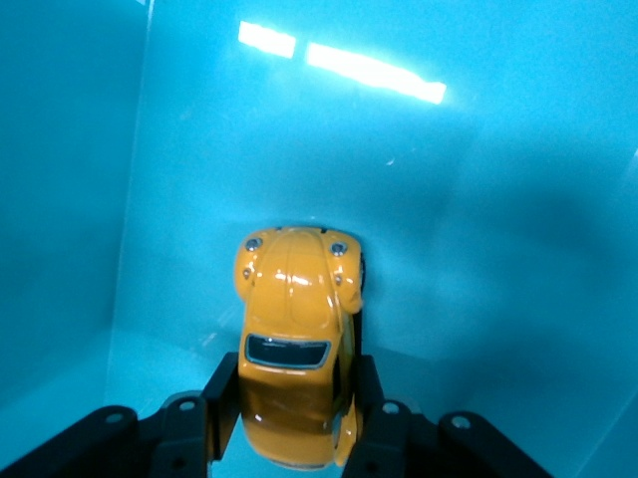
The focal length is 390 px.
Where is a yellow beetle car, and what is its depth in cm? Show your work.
Position in the image: (297, 274)
Edge pixels: (240, 345), (355, 350)
Size in pixels = √((355 - 240)² + (350 - 345)²) = 115 px
Real size ≈ 4.2 cm
Distance from the camera = focal length × real size / size in pixels = 390 × 4.2 / 115 = 14.2 cm
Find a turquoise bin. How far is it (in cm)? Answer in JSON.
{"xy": [460, 133], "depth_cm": 13.5}
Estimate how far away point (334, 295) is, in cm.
13.3
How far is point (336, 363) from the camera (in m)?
0.13
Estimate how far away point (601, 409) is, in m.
0.15
